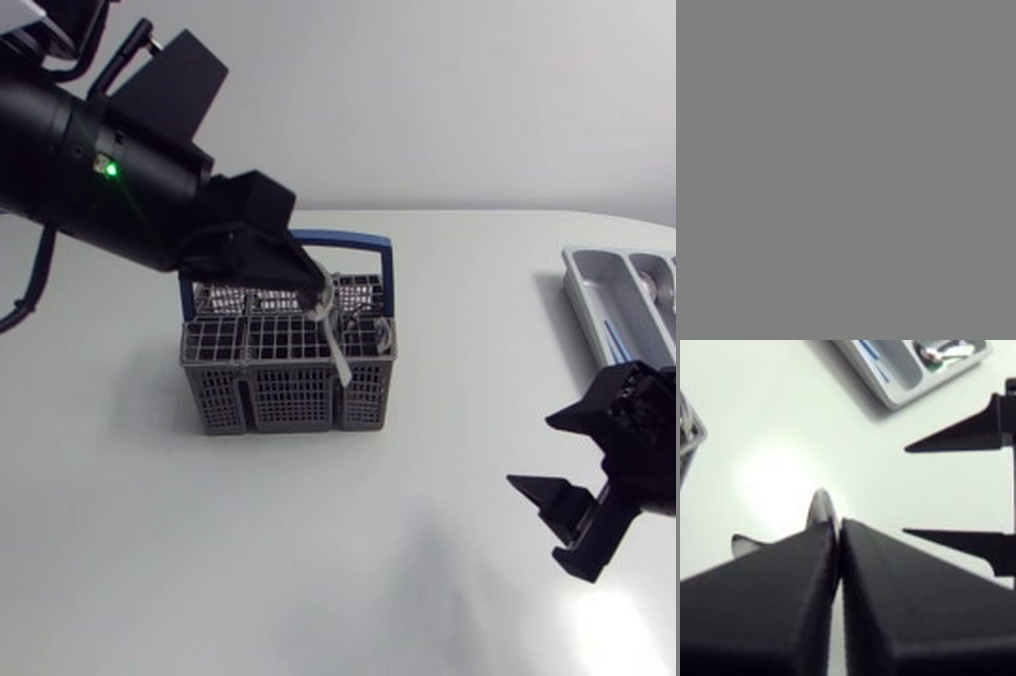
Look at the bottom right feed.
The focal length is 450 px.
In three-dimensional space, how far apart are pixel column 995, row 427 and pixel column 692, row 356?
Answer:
approx. 32.3 centimeters
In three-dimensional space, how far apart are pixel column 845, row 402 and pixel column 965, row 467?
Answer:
approx. 18.3 centimeters
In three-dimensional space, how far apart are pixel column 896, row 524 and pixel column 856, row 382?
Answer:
approx. 18.7 centimeters
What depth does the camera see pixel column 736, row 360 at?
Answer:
approx. 46.6 centimeters
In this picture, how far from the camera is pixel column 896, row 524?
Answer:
approx. 48.6 centimeters
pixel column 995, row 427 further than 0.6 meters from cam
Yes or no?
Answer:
no
